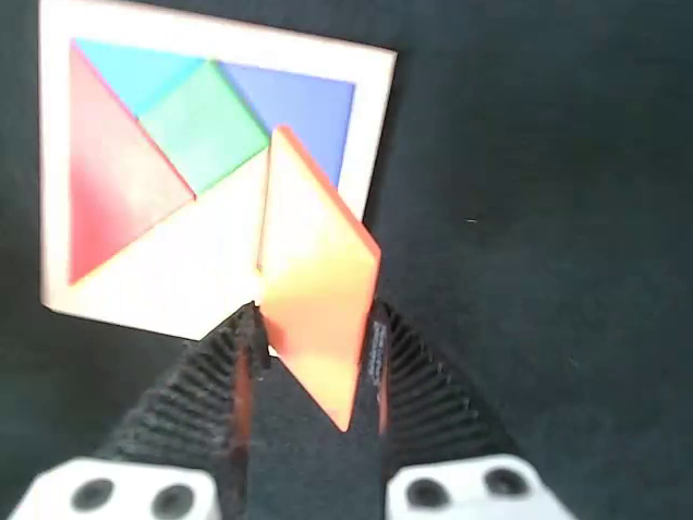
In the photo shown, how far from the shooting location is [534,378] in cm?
21.3

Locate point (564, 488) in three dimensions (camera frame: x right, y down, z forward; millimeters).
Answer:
(101, 106, 232)

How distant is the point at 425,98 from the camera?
0.175m

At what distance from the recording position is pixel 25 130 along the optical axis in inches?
7.24

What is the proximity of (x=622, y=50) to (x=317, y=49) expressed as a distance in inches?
4.05

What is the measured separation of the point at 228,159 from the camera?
182 mm

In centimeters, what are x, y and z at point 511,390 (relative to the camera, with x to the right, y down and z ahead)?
(7.1, 5.6, 21.5)

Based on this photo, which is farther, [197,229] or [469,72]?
[197,229]

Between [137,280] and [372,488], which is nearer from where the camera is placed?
[137,280]

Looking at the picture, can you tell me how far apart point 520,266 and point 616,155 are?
0.052 m

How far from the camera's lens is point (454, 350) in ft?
0.687

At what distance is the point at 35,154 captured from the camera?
18.7 cm

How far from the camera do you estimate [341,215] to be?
116 millimetres

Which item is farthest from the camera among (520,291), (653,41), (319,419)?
(319,419)

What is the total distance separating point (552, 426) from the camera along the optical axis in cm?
22.1

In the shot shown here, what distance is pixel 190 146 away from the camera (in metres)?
0.181

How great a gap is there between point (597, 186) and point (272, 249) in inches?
4.96

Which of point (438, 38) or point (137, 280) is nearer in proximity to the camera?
point (438, 38)

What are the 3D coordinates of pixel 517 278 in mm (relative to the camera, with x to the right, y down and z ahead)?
(67, 7, 197)

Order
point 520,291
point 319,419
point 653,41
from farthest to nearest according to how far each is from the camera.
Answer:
point 319,419 > point 520,291 > point 653,41

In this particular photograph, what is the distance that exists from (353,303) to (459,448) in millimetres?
48

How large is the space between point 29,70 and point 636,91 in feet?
0.704

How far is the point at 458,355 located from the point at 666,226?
0.093 m
